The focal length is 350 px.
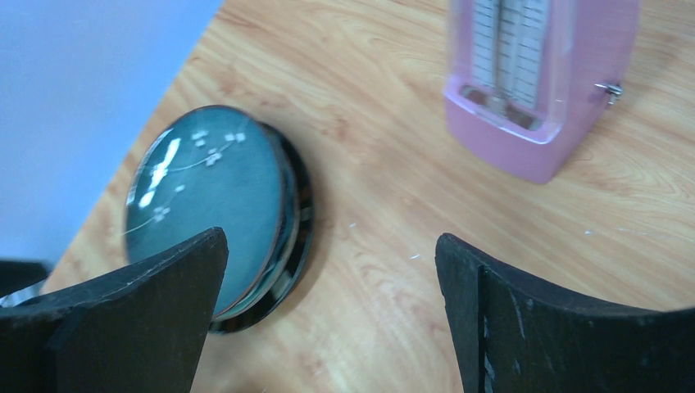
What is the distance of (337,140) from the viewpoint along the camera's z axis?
13.96 inches

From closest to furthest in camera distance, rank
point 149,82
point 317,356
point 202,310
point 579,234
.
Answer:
point 202,310 < point 579,234 < point 317,356 < point 149,82

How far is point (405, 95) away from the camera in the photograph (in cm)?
33.1

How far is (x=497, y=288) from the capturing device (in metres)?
0.087

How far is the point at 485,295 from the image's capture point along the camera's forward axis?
9.5 cm

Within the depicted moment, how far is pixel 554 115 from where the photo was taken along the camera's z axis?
7.99 inches

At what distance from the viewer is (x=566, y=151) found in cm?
24.4

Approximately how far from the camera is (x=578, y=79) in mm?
182

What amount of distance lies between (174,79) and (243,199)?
0.275 metres

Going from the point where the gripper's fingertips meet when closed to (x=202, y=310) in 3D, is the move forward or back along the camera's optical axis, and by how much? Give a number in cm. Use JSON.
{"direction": "back", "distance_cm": 2.5}

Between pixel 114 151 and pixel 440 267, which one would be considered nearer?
pixel 440 267

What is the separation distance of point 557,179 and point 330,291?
0.685ft

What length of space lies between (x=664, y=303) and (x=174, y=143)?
43.7 centimetres

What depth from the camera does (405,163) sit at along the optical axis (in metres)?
0.317

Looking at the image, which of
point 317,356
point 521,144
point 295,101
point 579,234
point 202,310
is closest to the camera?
point 202,310

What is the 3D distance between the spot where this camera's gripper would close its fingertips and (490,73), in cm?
14.1

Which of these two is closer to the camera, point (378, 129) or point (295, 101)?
point (378, 129)

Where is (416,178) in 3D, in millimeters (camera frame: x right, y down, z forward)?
(64, -14, 309)

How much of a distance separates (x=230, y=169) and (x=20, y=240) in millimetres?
432

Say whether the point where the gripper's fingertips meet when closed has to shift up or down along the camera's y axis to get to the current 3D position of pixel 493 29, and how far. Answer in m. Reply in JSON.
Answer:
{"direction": "up", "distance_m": 0.100}

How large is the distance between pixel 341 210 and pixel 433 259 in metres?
0.097

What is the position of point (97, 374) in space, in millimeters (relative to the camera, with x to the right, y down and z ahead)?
(-51, 38, 73)

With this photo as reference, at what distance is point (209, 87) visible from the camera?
18.12 inches

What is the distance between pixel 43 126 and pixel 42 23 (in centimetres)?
13.3

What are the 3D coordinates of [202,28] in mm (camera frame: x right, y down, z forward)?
(-202, -239, 501)

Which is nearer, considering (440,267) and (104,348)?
(104,348)

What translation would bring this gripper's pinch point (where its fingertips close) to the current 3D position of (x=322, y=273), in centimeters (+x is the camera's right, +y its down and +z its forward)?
(-1.4, 5.7, 18.1)
